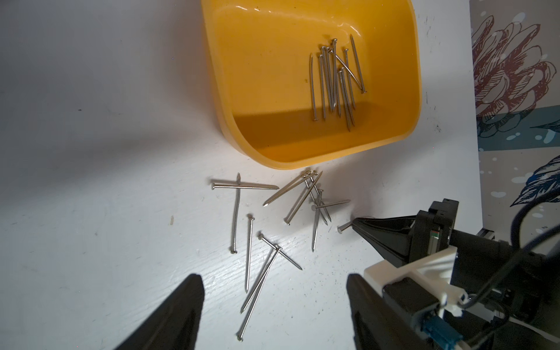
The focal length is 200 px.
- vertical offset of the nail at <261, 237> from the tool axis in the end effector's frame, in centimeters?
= 6.6 down
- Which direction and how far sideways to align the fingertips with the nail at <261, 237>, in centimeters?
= 1.6 to the left
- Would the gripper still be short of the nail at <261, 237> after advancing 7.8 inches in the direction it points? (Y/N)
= N
